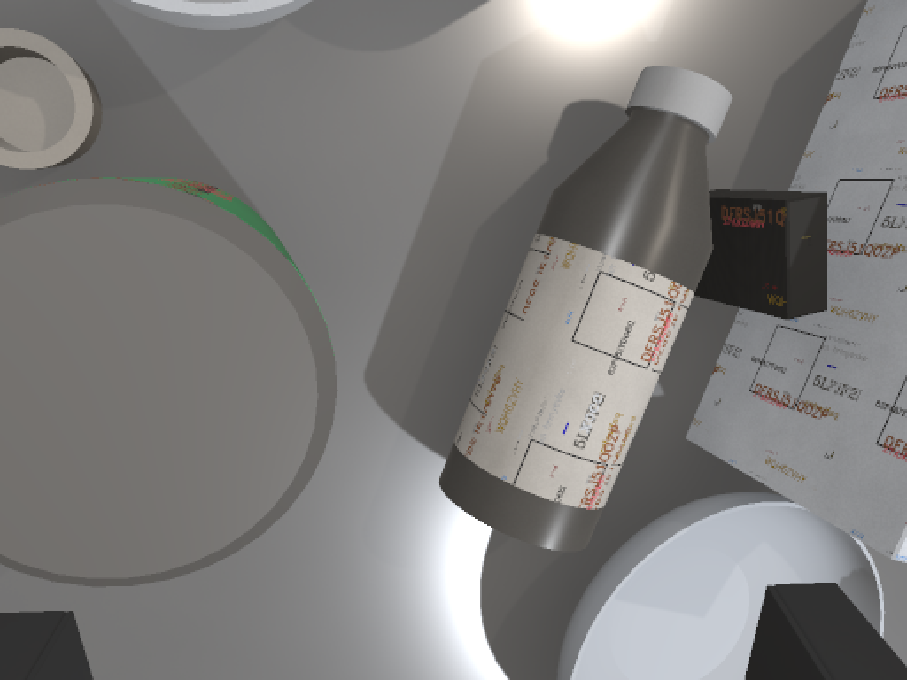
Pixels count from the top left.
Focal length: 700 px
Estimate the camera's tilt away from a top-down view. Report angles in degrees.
21
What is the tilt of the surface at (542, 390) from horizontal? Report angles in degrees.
40
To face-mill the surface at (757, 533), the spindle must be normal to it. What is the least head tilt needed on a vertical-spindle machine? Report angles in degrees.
26
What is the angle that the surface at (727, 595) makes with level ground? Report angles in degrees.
0
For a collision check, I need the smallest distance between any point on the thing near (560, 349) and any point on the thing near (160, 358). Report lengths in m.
0.060
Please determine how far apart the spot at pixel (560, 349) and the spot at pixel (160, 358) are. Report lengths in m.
0.122
